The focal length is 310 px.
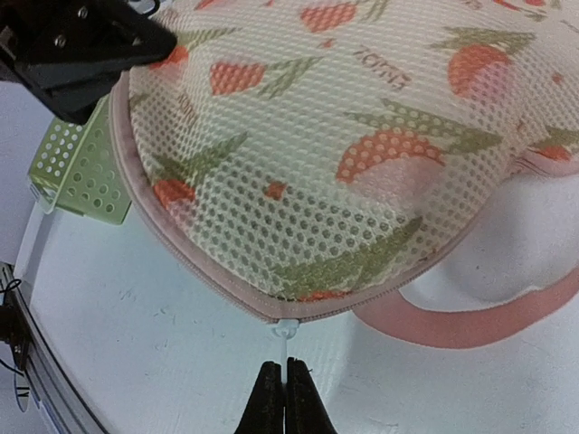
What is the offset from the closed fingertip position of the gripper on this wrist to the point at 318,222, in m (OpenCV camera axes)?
(0.010, -0.050, 0.001)

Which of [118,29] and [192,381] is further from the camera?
[192,381]

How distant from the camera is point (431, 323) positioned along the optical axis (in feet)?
0.455

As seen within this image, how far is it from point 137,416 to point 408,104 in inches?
11.41

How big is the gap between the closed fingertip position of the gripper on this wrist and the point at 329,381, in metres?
0.076

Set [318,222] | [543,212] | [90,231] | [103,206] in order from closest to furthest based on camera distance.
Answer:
1. [318,222]
2. [543,212]
3. [103,206]
4. [90,231]

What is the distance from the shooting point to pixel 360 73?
0.335 feet

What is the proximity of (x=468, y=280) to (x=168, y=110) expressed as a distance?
16.2cm

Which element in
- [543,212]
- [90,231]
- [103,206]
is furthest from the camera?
[90,231]

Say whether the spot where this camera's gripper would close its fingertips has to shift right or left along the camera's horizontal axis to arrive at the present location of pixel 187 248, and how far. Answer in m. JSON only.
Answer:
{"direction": "left", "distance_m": 0.034}

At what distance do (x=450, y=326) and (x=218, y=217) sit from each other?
122 millimetres

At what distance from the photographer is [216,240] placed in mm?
103

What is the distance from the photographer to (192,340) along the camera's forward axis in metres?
0.208

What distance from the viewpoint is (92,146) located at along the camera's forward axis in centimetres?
24.7

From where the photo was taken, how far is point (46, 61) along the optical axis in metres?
0.108

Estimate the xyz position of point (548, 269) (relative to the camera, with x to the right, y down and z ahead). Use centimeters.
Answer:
(13.3, 2.6, 11.5)

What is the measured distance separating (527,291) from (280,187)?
131 mm

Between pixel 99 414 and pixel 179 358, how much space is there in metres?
0.143

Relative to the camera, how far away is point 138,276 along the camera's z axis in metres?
0.259

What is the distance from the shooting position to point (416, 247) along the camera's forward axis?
89 mm

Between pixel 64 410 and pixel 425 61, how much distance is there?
0.438 meters

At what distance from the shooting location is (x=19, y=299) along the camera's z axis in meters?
0.415

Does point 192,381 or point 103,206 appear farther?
point 103,206

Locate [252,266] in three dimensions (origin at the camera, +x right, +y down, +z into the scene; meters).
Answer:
(-0.010, 0.016, 0.100)

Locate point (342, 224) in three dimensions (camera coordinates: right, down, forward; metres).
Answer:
(0.018, 0.002, 0.093)

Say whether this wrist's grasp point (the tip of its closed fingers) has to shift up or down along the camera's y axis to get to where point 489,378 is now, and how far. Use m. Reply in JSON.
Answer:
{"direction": "down", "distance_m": 0.027}

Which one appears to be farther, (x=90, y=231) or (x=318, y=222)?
(x=90, y=231)
